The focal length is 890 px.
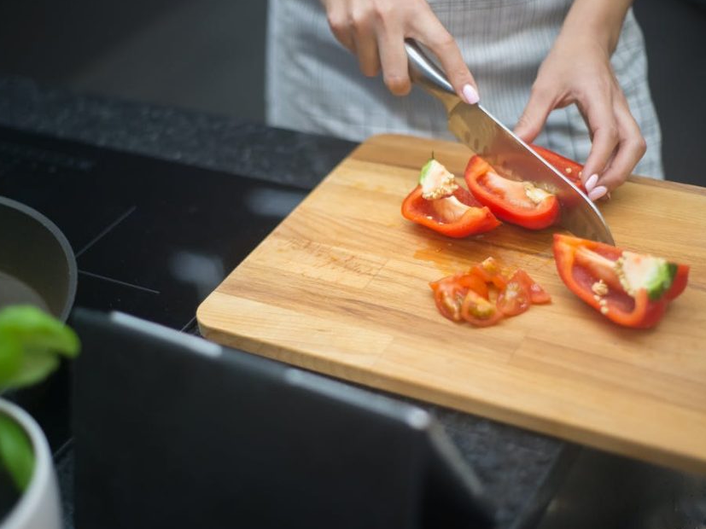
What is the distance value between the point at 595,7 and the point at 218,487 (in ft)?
2.90

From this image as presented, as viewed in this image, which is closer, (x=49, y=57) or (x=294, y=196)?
(x=294, y=196)

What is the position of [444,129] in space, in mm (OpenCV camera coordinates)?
(150, -222, 1464)

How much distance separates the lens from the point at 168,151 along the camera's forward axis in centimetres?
137

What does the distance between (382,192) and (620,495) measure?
50 cm

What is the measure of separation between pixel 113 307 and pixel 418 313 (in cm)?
34

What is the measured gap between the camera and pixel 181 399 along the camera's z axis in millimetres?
642

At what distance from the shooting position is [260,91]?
3253 millimetres

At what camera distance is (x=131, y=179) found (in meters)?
1.29

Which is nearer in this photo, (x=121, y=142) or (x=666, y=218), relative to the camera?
(x=666, y=218)

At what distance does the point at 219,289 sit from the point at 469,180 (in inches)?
13.6

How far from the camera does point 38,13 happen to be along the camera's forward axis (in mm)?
3010

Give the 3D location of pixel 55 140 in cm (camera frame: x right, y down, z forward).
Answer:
(-47, -20, 139)

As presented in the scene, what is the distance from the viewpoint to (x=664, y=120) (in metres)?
2.25

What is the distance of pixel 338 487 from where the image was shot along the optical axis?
60 centimetres

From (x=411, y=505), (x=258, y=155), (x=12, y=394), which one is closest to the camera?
(x=411, y=505)

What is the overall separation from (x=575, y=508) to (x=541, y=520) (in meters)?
0.06

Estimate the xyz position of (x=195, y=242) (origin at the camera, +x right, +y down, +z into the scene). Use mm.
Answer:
(-202, -28, 1138)

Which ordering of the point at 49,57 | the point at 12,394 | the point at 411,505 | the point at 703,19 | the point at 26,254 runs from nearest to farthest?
the point at 411,505, the point at 12,394, the point at 26,254, the point at 703,19, the point at 49,57

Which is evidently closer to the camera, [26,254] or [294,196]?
[26,254]

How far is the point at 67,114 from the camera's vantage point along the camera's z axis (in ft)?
4.85

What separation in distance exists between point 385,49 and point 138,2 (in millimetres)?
2260

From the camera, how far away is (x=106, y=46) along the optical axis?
3.26 metres
